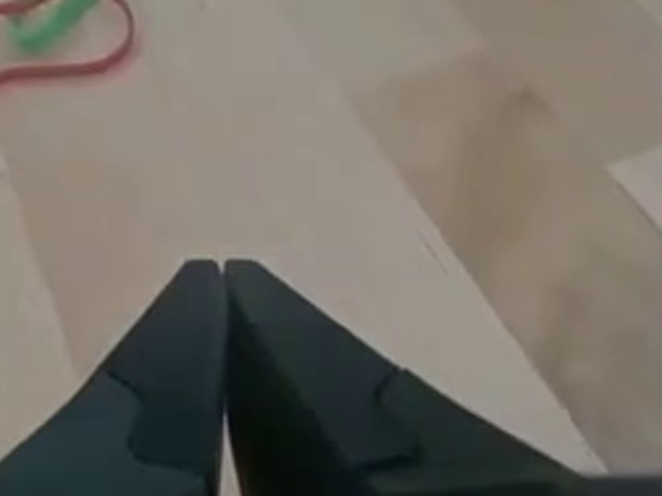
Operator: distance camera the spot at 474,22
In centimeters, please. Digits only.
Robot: 26.6
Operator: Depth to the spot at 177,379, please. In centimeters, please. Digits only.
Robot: 7.3
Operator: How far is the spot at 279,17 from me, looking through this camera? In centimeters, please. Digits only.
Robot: 26.2
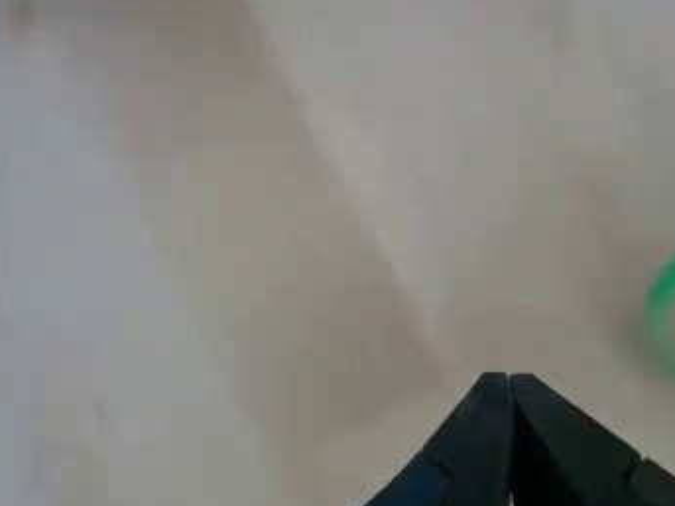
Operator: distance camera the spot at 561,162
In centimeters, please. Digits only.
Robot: 12.8
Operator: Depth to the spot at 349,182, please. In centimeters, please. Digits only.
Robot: 14.0
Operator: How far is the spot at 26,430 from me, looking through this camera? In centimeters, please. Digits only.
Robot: 16.5
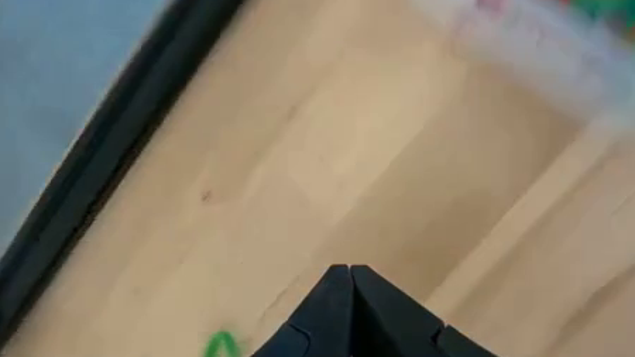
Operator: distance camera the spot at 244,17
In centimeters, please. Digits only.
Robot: 20.4
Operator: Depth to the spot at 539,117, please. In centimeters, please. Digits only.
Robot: 17.5
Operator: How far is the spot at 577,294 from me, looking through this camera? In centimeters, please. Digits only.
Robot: 16.9
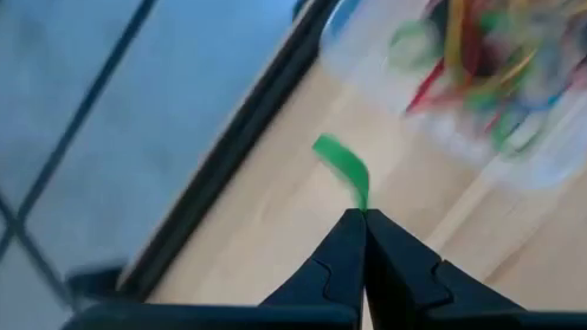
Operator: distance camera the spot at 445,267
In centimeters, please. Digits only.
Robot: 6.9
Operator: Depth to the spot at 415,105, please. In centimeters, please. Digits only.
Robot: 25.3
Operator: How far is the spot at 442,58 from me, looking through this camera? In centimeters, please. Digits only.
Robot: 24.8
